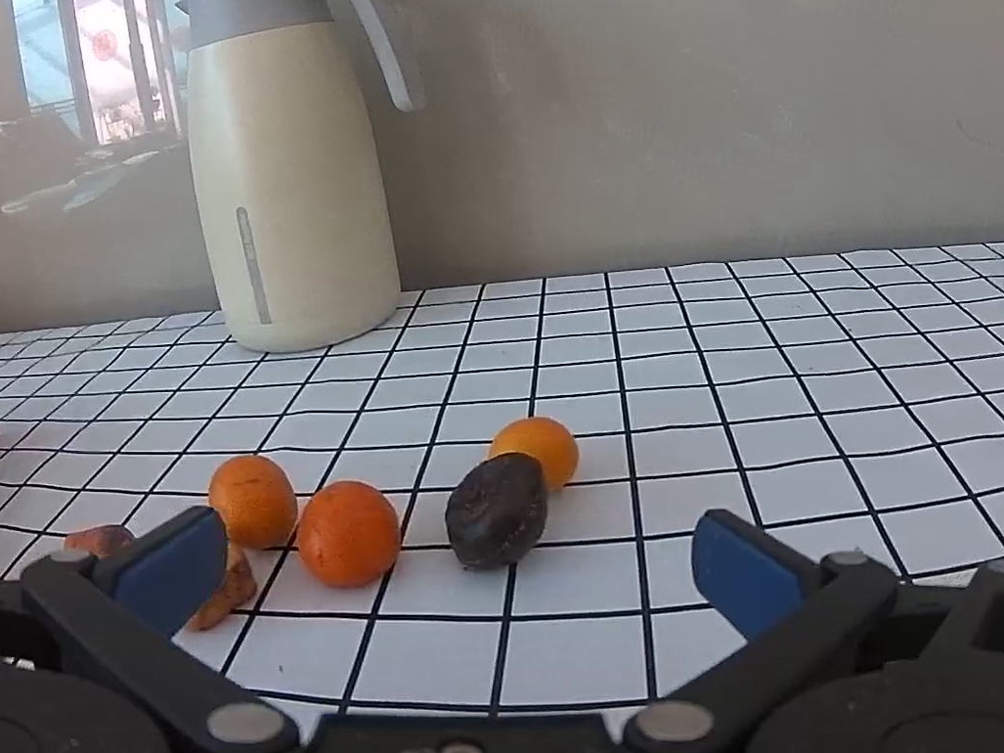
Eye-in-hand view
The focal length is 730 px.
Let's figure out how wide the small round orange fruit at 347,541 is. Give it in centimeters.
3.7

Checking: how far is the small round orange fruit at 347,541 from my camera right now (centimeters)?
24.9

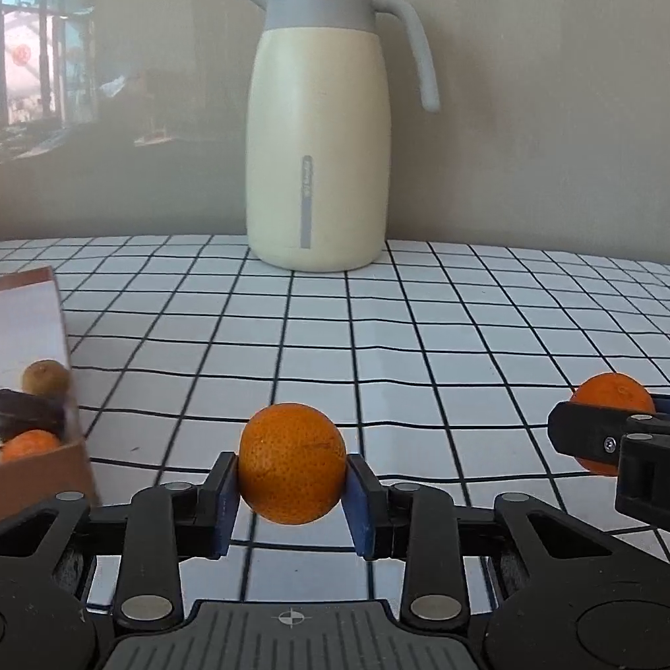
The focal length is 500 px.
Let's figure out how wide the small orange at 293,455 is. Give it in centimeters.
3.1

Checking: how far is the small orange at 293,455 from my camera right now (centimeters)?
13.4

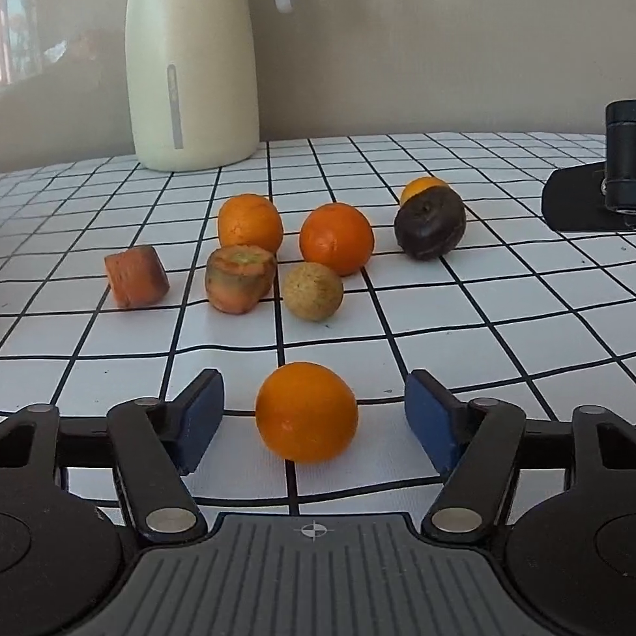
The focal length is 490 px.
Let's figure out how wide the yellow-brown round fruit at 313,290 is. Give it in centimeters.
2.7

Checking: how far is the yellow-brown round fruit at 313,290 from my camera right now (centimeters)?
20.6

